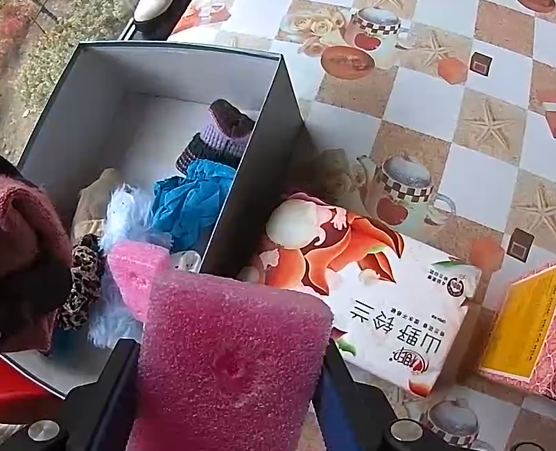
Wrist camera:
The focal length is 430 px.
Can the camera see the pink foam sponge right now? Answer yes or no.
yes
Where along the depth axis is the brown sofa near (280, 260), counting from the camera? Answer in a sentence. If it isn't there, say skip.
skip
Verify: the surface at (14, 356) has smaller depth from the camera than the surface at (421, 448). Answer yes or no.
no
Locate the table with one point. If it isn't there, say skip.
(534, 57)
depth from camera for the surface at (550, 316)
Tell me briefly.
Around 0.189 m.
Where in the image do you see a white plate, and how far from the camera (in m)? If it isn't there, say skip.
skip
